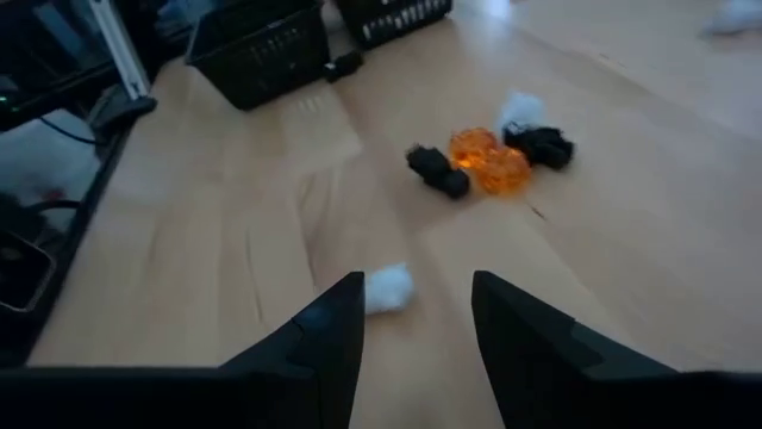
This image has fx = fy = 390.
In the wrist camera image, does the gripper need to move up or down to point straight at the black basket near (257, 47)? Format: JSON
Answer:
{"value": "up"}
How far is the orange rounded decoration near (498, 165) from where the picture was taken? Answer in cm. Round it. Format: JSON
Answer:
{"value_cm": 17}
Is the tool tip left of the black basket near (257, 47)? Format: JSON
Answer:
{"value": false}
